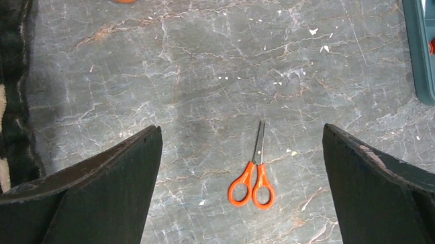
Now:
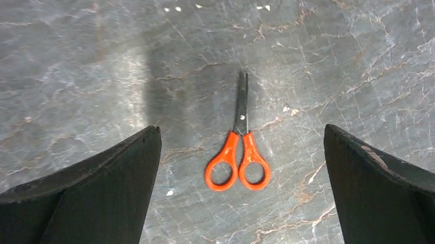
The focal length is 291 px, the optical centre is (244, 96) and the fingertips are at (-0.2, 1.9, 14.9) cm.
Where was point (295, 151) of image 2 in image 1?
[293, 182]
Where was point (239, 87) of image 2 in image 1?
[258, 131]
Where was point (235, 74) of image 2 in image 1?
[256, 122]
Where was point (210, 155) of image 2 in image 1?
[234, 177]
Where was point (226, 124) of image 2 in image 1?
[247, 156]
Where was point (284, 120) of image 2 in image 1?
[287, 158]
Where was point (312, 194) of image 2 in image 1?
[304, 219]
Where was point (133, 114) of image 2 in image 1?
[187, 141]
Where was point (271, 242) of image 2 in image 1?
out of view
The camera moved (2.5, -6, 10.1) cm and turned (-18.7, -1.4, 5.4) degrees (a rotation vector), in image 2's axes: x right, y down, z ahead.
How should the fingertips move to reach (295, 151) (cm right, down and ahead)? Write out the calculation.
Match in image 1: (293, 182)
Lens distortion: small
Without the rotation = (293, 182) rotated by (18.7, 1.4, -5.4) degrees = (302, 80)
Shift in y = 80 − 151 = -71 px
Pixels from centre = 80 − 96 = -16 px
Depth = (focal length × move down − pixels from centre × move ahead) ÷ shift = (291 × (-6) − (-16) × 10.1) ÷ (-71) = (-1746 − (-161.6)) ÷ (-71) = -1584.4 ÷ (-71) = 22.3 cm
Right of the camera = (x − centre x) × depth ÷ focal length = (295 − 244) × 22.3 ÷ 291 = 3.9 cm
Down from the camera = (y − centre y) × depth ÷ focal length = (151 − 96) × 22.3 ÷ 291 = 4.2 cm
Offset = (right, down, depth) − fingertips = (3.9, 4.2, 22.3) − (-0.2, 1.9, 14.9) = (4.1, 2.3, 7.4) cm
Between the fingers? no
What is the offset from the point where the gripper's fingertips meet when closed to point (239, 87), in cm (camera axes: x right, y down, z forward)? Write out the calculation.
Match in image 1: (258, 131)
Lens distortion: small
Without the rotation = (258, 131) rotated by (18.7, 1.4, -5.4) degrees = (264, 33)
Shift in y = 33 − 87 = -54 px
Pixels from centre = 33 − 96 = -63 px
Depth = (focal length × move down − pixels from centre × move ahead) ÷ shift = (291 × (-6) − (-63) × 10.1) ÷ (-54) = (-1746 − (-636.3)) ÷ (-54) = -1109.7 ÷ (-54) = 20.6 cm
Right of the camera = (x − centre x) × depth ÷ focal length = (239 − 244) × 20.6 ÷ 291 = -0.4 cm
Down from the camera = (y − centre y) × depth ÷ focal length = (87 − 96) × 20.6 ÷ 291 = -0.6 cm
Offset = (right, down, depth) − fingertips = (-0.4, -0.6, 20.6) − (-0.2, 1.9, 14.9) = (-0.2, -2.5, 5.7) cm
Between the fingers? no
